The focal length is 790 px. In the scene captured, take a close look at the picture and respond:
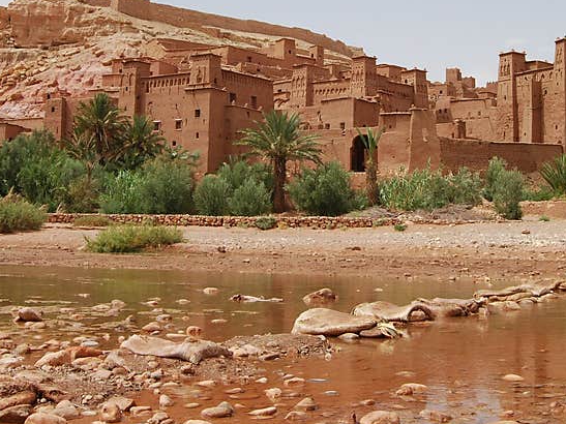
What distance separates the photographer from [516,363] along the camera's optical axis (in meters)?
6.71

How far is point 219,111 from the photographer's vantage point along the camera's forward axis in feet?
131

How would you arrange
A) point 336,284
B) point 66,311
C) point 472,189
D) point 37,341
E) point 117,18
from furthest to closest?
point 117,18 → point 472,189 → point 336,284 → point 66,311 → point 37,341

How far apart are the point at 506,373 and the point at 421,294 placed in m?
5.91

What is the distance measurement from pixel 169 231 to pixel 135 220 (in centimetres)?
546

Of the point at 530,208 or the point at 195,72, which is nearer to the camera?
the point at 530,208

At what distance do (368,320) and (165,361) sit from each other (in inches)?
102

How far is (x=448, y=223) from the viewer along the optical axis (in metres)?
23.8

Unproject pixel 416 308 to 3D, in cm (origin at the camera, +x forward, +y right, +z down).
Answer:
(937, 159, 115)

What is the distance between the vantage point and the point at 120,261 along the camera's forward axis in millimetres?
18814

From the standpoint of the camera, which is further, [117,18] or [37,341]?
[117,18]

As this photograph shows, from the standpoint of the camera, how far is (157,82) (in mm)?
42880

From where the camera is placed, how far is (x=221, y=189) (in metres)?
29.8

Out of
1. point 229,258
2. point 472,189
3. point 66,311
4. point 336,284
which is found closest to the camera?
point 66,311

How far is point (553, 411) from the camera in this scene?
500 cm

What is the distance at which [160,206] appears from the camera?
30253mm

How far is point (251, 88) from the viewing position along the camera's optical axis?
44351 millimetres

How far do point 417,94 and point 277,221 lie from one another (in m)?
25.5

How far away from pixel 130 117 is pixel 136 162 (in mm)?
4975

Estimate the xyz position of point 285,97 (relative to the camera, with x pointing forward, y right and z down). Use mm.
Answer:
(48628, 129, -7114)

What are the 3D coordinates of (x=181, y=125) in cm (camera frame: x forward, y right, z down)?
(4058, -524, -447)

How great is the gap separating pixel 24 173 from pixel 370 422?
32.6 metres

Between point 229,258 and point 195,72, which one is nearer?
point 229,258
